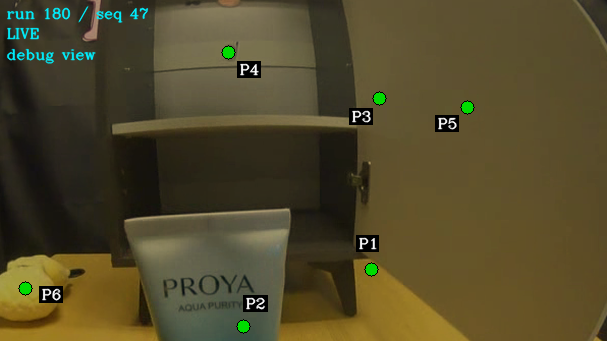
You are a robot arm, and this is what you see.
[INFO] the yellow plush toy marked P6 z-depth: 36.1 cm
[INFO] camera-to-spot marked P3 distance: 39.6 cm
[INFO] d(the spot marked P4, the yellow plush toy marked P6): 65.7 cm
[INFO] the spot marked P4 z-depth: 68.2 cm
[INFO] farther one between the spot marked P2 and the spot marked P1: the spot marked P1
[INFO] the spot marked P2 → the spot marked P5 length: 24.7 cm
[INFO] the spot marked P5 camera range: 24.3 cm
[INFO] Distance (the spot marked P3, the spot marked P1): 47.5 cm
